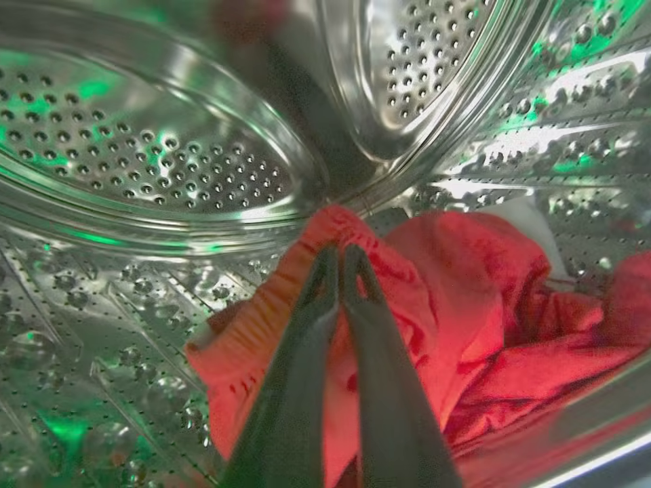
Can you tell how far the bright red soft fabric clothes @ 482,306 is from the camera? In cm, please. 16.4 cm
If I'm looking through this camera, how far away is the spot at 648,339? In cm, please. 13.6 cm
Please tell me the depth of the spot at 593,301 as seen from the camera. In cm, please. 16.0 cm
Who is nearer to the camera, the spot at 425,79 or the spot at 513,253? the spot at 513,253
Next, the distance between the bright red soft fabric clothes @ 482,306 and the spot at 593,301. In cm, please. 5.8 cm
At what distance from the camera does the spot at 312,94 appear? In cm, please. 30.6 cm
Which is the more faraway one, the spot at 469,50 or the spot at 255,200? the spot at 255,200
